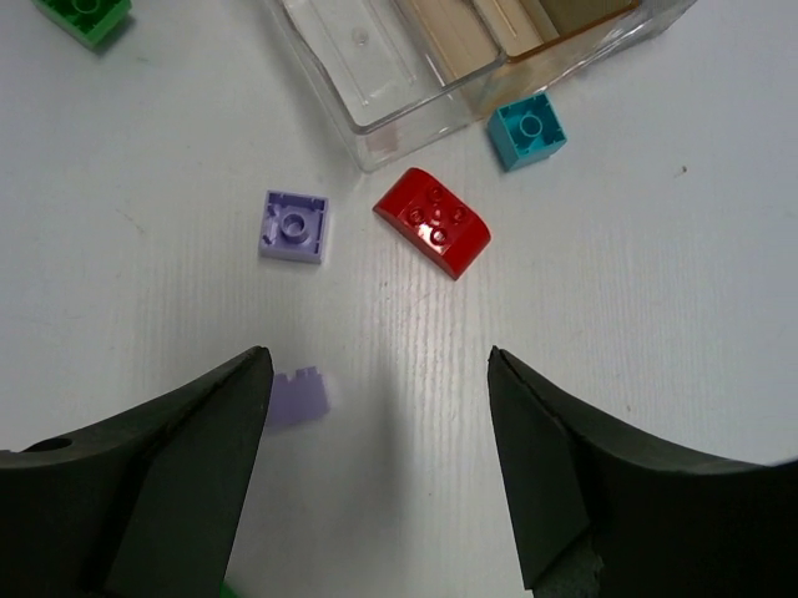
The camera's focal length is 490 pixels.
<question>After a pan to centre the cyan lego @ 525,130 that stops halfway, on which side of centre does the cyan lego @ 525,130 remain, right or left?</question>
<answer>Right</answer>
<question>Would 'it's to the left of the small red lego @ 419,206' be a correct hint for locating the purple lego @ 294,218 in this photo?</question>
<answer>Yes</answer>
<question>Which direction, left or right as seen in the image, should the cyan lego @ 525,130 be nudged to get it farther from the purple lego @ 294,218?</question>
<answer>Right</answer>
